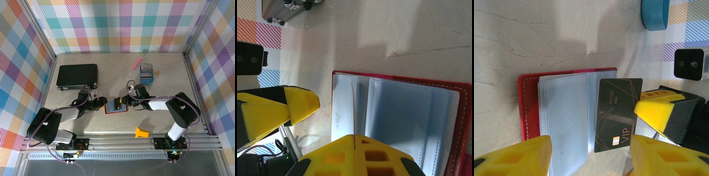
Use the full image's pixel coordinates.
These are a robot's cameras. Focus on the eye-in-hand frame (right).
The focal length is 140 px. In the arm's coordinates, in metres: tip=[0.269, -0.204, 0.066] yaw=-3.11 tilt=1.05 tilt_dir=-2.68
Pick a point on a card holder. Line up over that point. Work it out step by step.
Card holder: pixel (529, 106)
Where the gripper would land: (550, 131)
Offset right in the picture ≈ -0.014 m
Offset up in the picture ≈ 0.021 m
Picture right, in the arm's axes = (cos(yaw), sin(yaw)) = (cos(-3.11), sin(-3.11)) = (-1.000, -0.032)
Picture up, in the arm's axes = (-sin(yaw), cos(yaw)) = (0.032, -1.000)
Move = offset right × picture right + offset up × picture up = -0.014 × (-1.000, -0.032) + 0.021 × (0.032, -1.000) = (0.015, -0.021) m
New position = tip + move = (0.269, -0.204) + (0.015, -0.021) = (0.284, -0.225) m
Distance to move = √(0.015² + (-0.021)²) = 0.026 m
Lined up before moving (within 0.02 m)? 0.026 ≥ 0.02, so no
